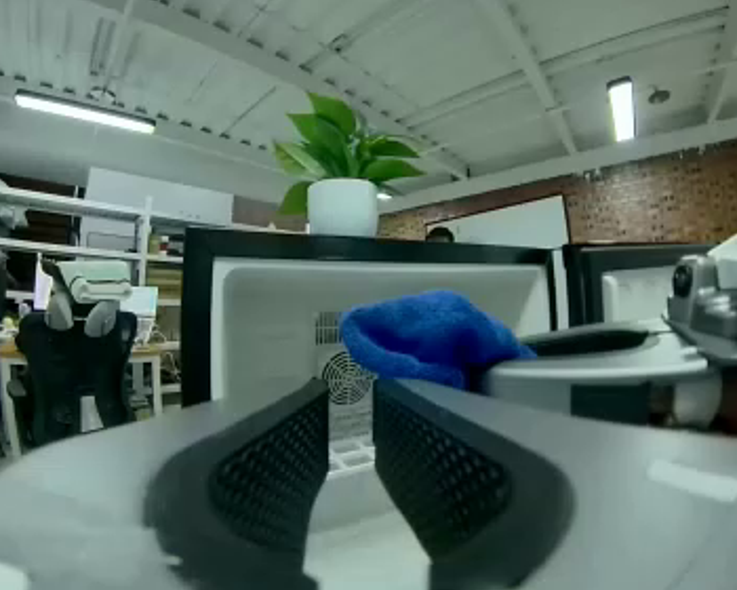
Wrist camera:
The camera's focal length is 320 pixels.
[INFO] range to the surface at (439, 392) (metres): 0.11
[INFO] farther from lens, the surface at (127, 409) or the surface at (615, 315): surface at (127, 409)
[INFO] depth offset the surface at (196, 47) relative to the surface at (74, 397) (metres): 0.46
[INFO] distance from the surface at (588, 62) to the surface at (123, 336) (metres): 3.66
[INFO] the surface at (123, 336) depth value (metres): 1.25
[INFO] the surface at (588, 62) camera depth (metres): 1.87
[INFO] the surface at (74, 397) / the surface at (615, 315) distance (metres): 1.77
